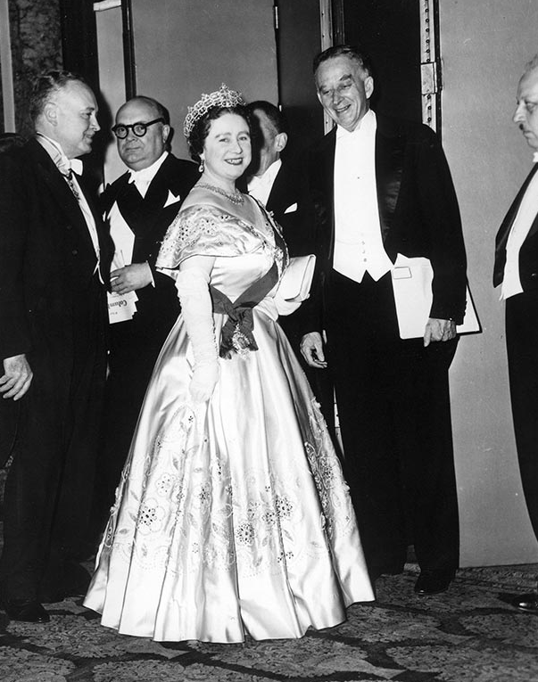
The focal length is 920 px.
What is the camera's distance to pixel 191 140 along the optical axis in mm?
2890

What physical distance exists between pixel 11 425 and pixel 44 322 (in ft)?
1.15

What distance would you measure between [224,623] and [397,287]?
4.14 feet

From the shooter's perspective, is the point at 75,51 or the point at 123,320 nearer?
the point at 123,320

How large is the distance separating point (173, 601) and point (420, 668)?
2.31 ft

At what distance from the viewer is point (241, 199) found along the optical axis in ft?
9.57

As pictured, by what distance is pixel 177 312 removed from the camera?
350 cm

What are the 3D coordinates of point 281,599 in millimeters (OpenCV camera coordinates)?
(35, 732, 2603)

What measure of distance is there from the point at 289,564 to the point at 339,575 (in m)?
0.21

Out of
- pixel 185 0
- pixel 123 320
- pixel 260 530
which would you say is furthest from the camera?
pixel 185 0

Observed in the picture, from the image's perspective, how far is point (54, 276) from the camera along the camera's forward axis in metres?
3.03

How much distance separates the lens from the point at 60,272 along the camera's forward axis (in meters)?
3.04

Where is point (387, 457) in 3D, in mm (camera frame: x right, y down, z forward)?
(415, 409, 3216)

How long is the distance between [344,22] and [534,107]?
1.33 meters

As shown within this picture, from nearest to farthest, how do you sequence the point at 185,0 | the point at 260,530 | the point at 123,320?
the point at 260,530 < the point at 123,320 < the point at 185,0

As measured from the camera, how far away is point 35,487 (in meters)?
2.98

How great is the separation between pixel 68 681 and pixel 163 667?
0.81 feet

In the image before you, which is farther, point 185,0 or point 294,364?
point 185,0

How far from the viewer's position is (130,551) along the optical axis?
8.98ft

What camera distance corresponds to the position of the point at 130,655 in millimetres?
2551

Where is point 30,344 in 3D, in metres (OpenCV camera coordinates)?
(-0.75, 0.01, 2.90)

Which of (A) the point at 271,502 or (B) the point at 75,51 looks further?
(B) the point at 75,51

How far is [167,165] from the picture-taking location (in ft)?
11.9
